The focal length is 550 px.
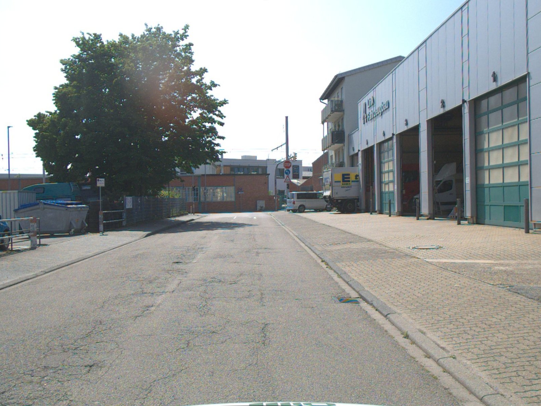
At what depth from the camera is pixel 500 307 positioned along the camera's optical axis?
7.07 metres

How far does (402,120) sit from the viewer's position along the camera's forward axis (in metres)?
31.8

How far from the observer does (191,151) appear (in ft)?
115

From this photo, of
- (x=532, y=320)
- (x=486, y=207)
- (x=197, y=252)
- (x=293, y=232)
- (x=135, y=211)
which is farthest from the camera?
(x=135, y=211)

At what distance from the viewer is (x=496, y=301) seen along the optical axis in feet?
24.5

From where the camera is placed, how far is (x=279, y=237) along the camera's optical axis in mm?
21958

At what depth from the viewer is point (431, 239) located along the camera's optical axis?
17.0 meters

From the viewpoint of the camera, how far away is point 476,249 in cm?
1403

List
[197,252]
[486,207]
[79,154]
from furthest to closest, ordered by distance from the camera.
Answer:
[79,154]
[486,207]
[197,252]

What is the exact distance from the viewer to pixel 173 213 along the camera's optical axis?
1854 inches

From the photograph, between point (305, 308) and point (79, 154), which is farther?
point (79, 154)

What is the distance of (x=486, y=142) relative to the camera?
21140mm

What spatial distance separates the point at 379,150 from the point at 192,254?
25.8 meters

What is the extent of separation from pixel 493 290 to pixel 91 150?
27.9 metres

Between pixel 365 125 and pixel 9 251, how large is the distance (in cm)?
3145

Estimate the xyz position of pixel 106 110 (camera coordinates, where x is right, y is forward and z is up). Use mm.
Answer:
(-11181, 37075, 6019)

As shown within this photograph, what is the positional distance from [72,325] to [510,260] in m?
9.75

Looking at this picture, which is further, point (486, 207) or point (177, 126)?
point (177, 126)

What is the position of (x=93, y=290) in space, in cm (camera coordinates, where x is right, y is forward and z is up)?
(-310, 951, -146)

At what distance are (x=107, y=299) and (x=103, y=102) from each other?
29.5 metres

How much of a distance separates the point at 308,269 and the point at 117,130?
22598 millimetres

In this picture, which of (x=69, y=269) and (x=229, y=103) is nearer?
(x=69, y=269)

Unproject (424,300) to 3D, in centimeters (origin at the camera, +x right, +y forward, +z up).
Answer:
(222, 788, -134)
